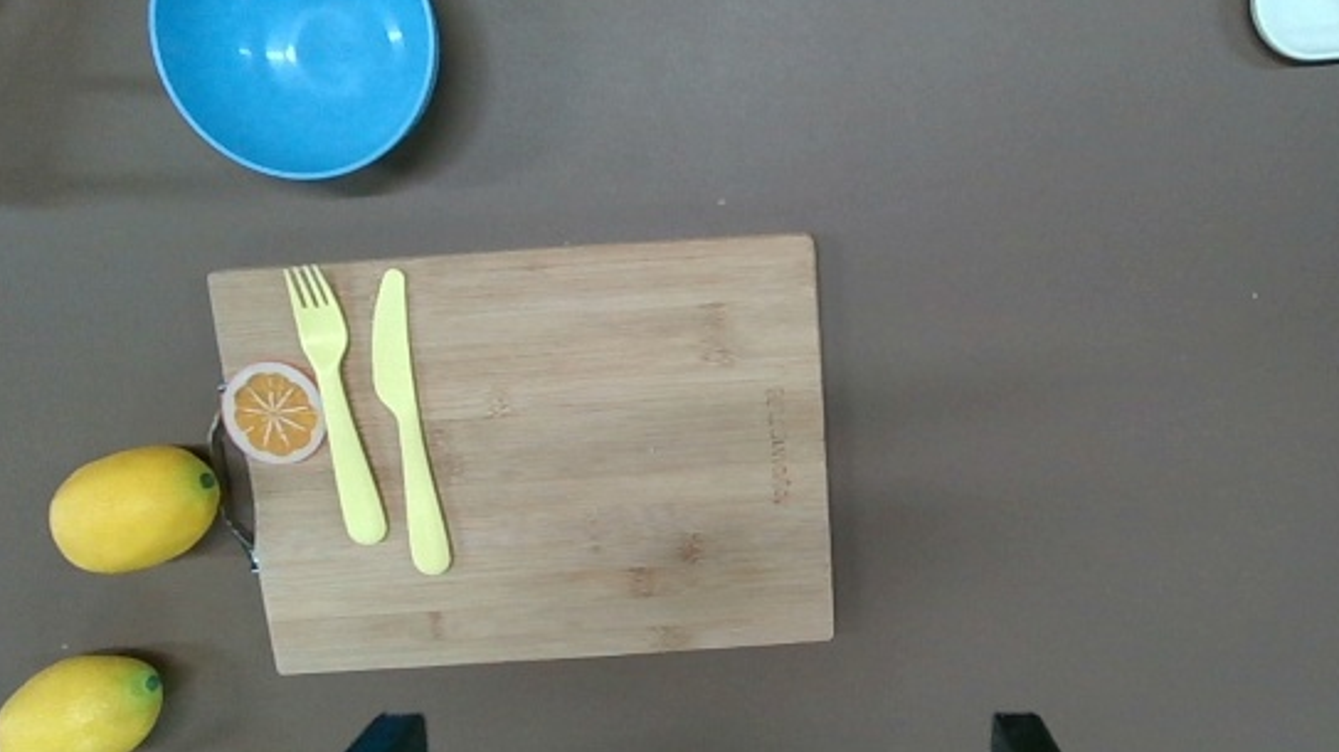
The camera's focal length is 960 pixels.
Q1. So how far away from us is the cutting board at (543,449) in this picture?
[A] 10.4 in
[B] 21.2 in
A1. [B] 21.2 in

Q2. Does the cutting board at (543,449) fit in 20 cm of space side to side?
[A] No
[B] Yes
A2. [A] No

